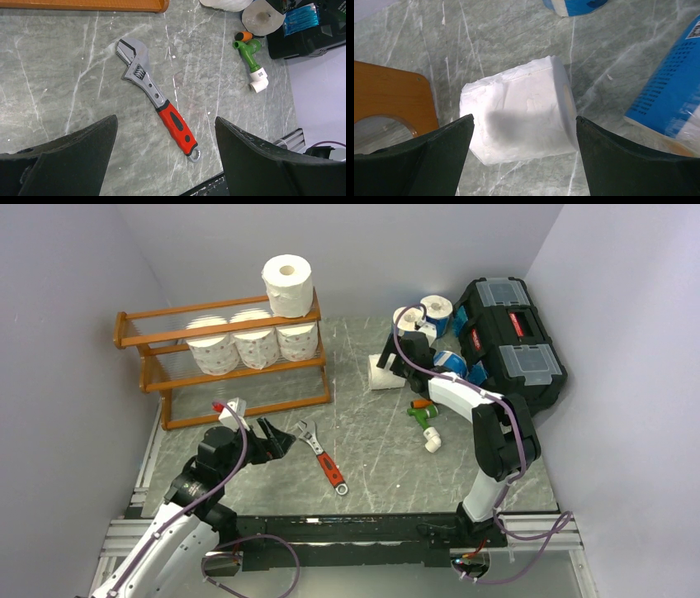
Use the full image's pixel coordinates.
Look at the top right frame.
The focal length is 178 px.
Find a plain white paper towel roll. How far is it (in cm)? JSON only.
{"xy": [517, 110], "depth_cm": 15.4}
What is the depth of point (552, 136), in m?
0.15
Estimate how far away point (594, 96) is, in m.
0.23
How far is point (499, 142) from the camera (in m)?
0.17
